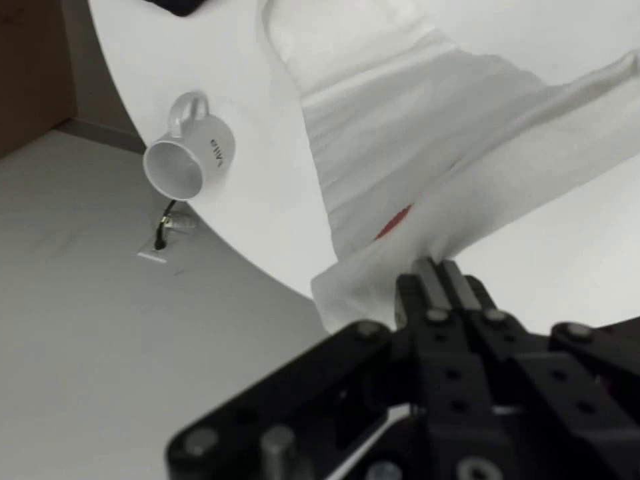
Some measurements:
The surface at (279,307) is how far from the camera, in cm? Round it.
Around 110 cm.
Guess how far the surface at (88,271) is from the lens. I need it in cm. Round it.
Around 111 cm.
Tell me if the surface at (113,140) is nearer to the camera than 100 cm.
Nope.
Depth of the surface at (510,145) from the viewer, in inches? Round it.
Around 6 in.
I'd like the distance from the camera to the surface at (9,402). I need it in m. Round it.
Around 0.84 m.
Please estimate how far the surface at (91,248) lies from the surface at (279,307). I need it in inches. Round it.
Around 19 in.
